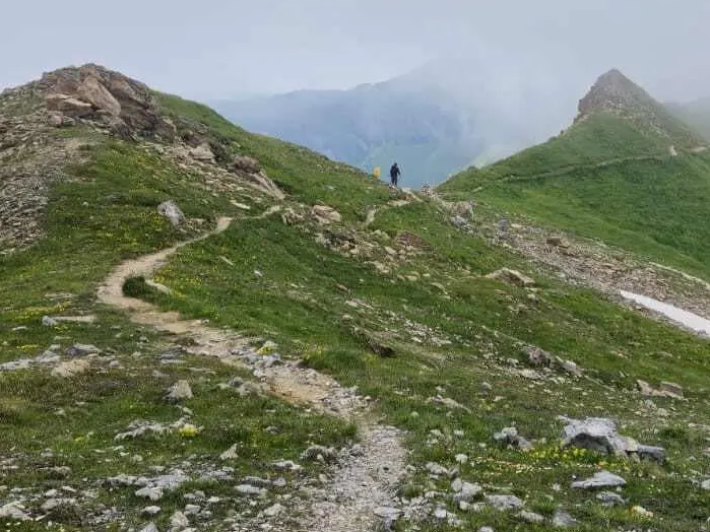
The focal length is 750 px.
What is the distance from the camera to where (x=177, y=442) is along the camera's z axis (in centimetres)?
2131

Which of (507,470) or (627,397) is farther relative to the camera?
(627,397)

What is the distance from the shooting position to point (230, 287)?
38.0 m

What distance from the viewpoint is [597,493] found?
19.7 m

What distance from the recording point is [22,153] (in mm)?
51408

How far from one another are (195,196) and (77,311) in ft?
64.4

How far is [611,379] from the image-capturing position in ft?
127

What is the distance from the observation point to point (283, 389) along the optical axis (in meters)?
27.1

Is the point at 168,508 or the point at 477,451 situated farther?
the point at 477,451

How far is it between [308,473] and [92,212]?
1107 inches

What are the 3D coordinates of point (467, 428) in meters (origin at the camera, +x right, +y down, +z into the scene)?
(3.74, 5.22, 25.12)

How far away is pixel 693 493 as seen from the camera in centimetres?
1976

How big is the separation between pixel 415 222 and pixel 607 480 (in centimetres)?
4387

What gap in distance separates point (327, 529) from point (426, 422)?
27.5 feet

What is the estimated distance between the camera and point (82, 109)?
6072 centimetres

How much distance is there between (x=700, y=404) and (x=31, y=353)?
2914 cm

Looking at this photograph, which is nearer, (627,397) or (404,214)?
(627,397)

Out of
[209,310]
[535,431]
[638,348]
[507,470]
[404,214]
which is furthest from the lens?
[404,214]

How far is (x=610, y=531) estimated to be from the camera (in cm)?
1717

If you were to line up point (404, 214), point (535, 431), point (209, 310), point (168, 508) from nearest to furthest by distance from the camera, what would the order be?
point (168, 508) < point (535, 431) < point (209, 310) < point (404, 214)

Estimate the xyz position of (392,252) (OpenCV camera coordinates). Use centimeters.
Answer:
(269, -106, 5185)

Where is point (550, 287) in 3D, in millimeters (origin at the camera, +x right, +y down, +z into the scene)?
(14768, 1555, 56243)

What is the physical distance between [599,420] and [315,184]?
146 ft
